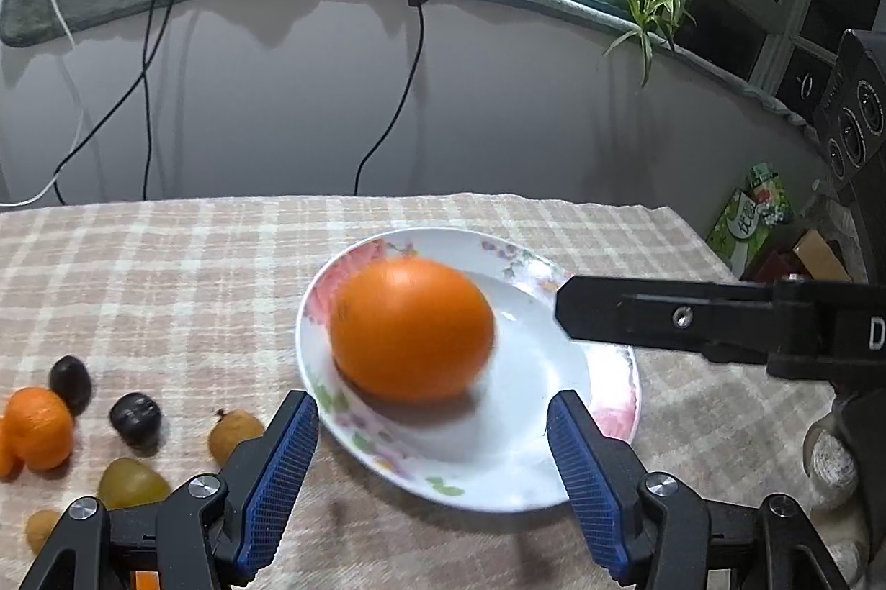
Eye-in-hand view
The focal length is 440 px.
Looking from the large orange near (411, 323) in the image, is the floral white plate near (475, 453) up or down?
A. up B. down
B. down
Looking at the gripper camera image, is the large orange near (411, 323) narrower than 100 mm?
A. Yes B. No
A. Yes
